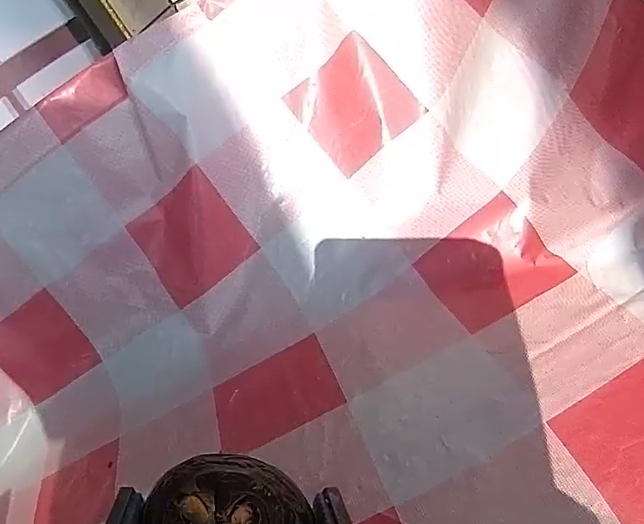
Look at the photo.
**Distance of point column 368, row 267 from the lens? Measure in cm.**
About 26.0 centimetres.

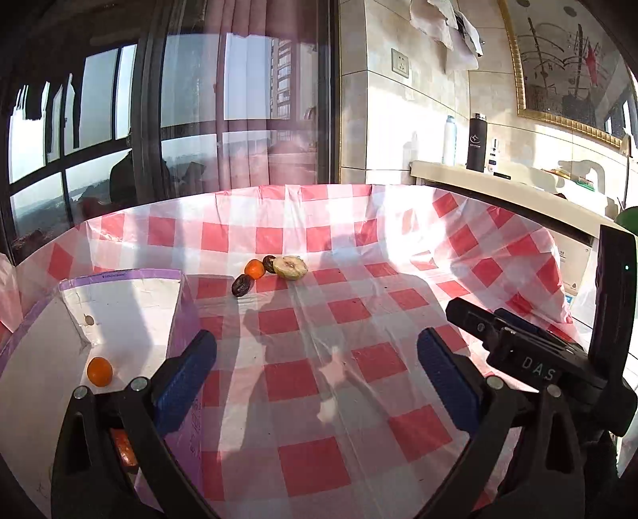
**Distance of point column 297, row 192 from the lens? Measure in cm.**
About 47.6 centimetres.

